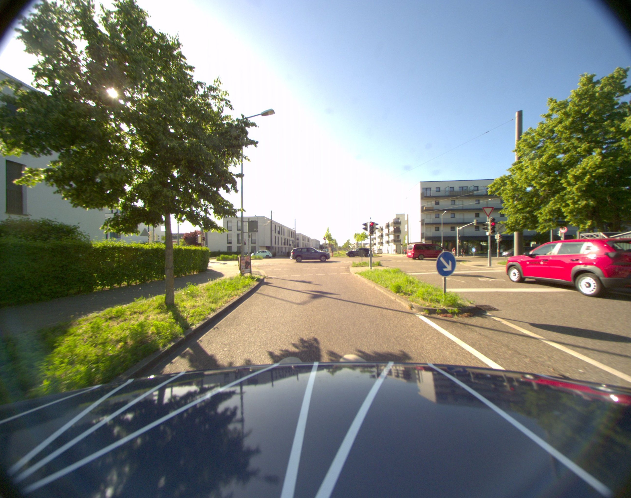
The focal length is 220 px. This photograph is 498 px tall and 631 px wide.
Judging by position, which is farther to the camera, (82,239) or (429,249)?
(429,249)

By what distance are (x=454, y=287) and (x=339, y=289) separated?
415 centimetres

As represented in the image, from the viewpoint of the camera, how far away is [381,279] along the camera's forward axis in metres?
9.51

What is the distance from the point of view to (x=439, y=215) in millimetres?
48753

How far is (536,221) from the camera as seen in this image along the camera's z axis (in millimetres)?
14902

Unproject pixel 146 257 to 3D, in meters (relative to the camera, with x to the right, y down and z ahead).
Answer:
(-6.97, 0.26, 9.07)

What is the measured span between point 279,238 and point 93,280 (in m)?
54.6

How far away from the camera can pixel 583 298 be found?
237 inches

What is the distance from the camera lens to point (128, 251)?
8.20 metres

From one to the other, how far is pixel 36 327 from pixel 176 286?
4.85m

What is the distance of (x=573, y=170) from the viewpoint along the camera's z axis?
37.4 feet

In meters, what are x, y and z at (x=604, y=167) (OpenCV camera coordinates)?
(13.86, -4.07, 10.68)

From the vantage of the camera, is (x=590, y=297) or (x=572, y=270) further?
(x=572, y=270)

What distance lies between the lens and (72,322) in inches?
188

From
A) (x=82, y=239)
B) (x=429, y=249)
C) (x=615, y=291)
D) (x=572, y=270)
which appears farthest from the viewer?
(x=429, y=249)

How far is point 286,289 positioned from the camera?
29.5 ft

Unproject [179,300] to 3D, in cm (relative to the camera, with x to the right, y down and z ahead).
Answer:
(-383, 136, 618)

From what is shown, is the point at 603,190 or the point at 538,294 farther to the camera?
the point at 603,190

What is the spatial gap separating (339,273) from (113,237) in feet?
33.8

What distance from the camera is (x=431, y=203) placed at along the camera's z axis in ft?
161

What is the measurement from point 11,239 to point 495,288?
15.8 metres

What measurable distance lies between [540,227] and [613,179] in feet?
12.9

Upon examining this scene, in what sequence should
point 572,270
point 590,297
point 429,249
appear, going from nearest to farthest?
1. point 590,297
2. point 572,270
3. point 429,249
